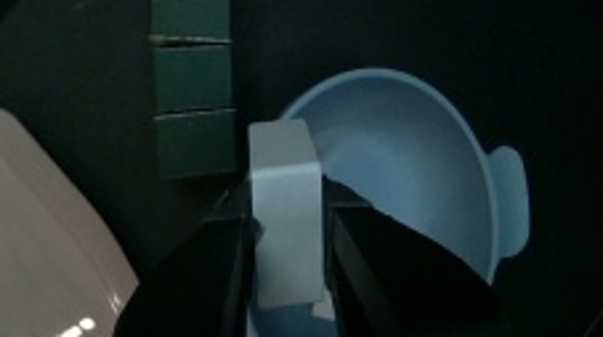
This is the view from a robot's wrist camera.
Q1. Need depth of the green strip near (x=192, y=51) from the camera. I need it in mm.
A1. 215 millimetres

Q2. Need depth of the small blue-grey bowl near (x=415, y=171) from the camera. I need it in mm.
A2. 256 millimetres

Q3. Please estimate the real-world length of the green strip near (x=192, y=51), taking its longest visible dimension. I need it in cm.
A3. 3.8 centimetres

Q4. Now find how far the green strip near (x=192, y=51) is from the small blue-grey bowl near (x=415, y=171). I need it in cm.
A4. 14.4 centimetres

